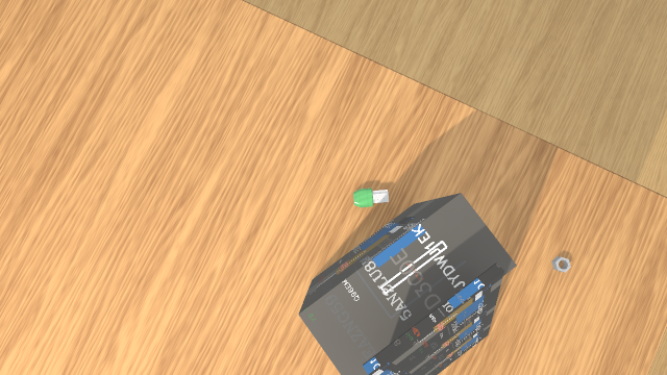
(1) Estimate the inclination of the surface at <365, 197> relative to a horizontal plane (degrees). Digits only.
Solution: 1
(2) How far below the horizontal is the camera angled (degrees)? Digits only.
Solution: 85
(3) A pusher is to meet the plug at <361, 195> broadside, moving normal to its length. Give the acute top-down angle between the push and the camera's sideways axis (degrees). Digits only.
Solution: 87
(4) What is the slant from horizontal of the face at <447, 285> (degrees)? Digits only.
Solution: 0
